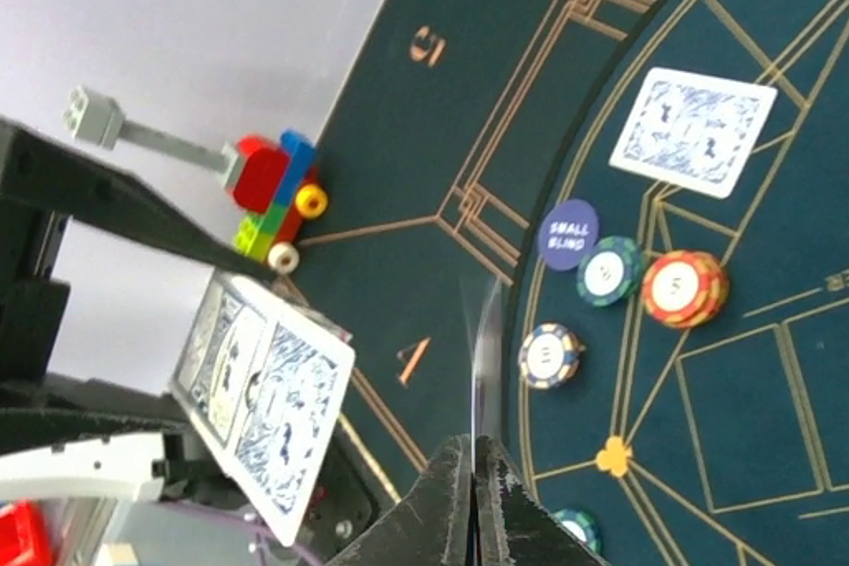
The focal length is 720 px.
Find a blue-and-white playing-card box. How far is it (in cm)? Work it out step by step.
Pixel: (694, 123)
Edges: (675, 184), (708, 76)
Size in pixels = √((708 − 675)² + (184 − 76)²) = 113 px
True size ≈ 6.6 cm
Distance = focal length × true size / size in pixels = 720 × 6.6 / 113 = 42.1 cm
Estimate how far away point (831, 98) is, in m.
0.374
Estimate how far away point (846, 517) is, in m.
0.343
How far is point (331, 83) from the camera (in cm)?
71.9
